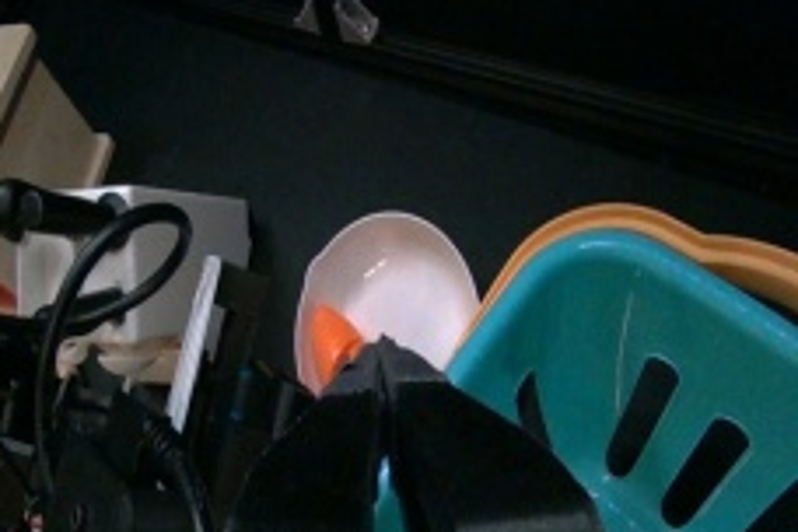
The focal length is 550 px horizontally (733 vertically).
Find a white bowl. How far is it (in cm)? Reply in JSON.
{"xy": [390, 285], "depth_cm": 37.1}
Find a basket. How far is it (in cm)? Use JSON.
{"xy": [652, 383], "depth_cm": 25.4}
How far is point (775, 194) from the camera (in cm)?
33.3
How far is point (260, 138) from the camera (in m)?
0.476
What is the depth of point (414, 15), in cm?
42.7
